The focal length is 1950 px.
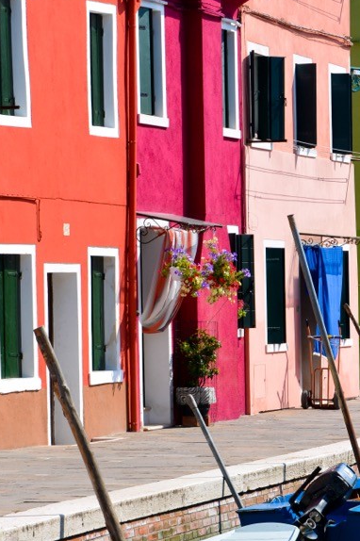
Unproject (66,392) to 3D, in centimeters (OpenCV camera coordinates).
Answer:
(-85, 91, 1456)

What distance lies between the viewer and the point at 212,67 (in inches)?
1029

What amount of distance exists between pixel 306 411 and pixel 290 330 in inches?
52.5

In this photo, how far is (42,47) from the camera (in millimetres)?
22007

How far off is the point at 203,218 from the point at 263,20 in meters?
3.93

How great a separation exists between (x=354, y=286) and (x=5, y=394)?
39.2 ft

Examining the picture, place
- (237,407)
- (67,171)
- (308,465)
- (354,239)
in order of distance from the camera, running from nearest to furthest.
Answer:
1. (308,465)
2. (67,171)
3. (237,407)
4. (354,239)

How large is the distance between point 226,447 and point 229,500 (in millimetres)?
3966

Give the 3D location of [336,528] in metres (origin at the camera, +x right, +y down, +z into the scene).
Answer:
(1.37, 2.25, 16.96)

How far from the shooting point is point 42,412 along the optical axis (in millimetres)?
21548

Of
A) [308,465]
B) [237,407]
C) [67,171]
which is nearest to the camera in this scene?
[308,465]

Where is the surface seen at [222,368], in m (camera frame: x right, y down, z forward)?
(0.57, 1.30, 26.01)

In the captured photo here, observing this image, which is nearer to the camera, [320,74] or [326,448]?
[326,448]

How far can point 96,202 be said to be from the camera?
23174mm

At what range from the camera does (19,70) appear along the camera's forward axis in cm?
2149

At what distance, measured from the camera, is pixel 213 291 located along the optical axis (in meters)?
25.0

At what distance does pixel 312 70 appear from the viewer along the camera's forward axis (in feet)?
98.5

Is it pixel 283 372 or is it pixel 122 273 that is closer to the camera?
pixel 122 273

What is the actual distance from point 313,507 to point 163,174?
30.2 ft

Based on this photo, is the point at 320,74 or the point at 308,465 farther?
the point at 320,74

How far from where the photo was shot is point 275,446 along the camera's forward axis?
2118 centimetres

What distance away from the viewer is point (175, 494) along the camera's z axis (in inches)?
634

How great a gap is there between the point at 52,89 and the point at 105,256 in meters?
2.31
